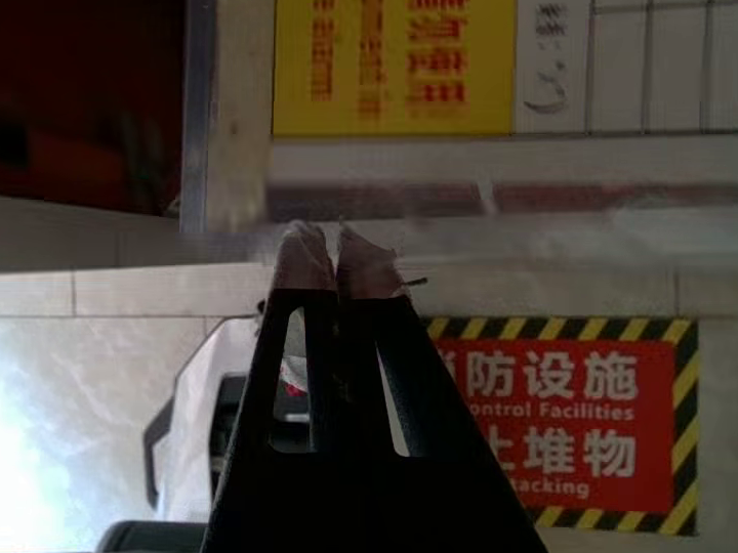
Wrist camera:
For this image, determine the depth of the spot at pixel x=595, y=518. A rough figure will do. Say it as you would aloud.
one hundred twenty-eight centimetres
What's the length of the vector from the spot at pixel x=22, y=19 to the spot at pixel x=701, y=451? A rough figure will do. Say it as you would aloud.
one hundred thirty-one centimetres
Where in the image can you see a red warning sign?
x=570, y=428
